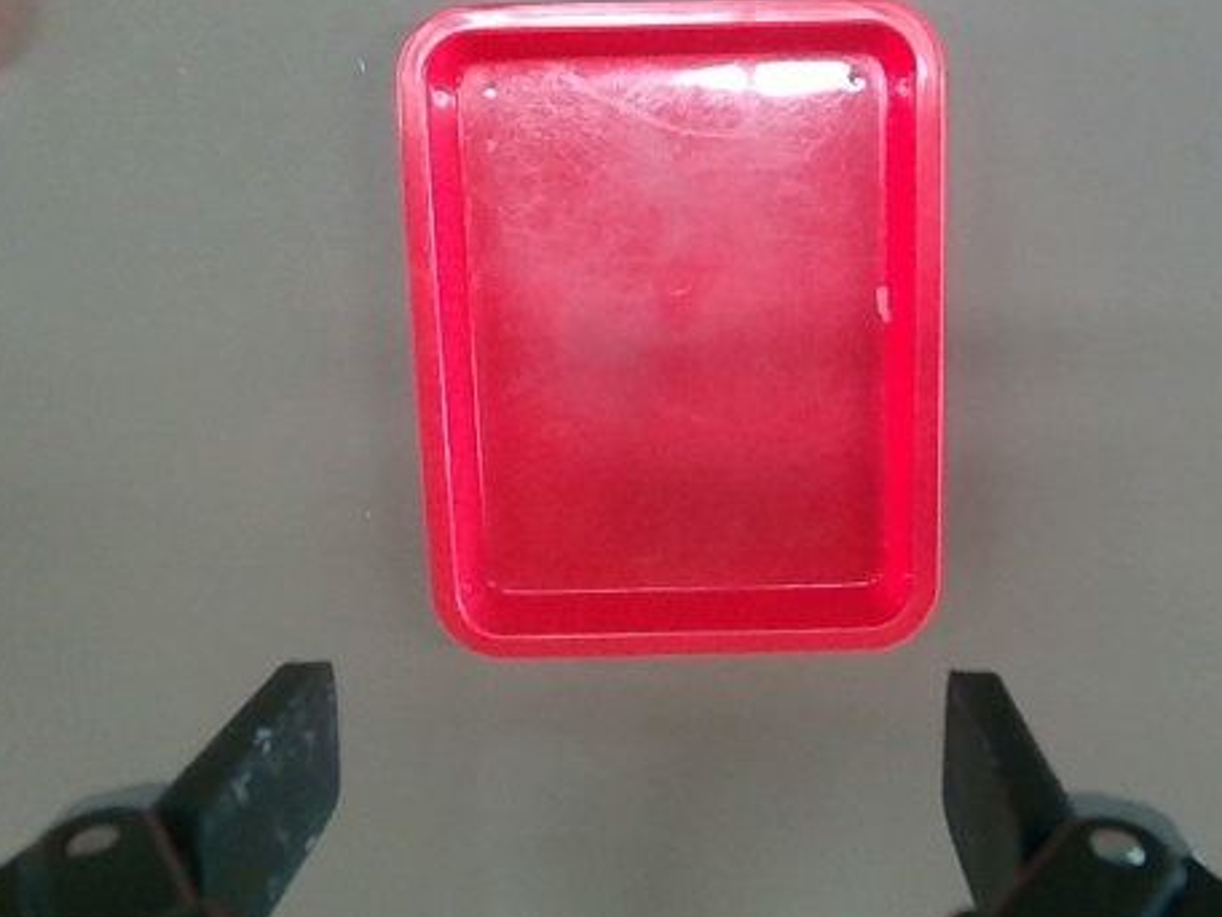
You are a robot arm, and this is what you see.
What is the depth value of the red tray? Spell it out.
Fifty-five centimetres.
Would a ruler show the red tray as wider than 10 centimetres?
Yes.
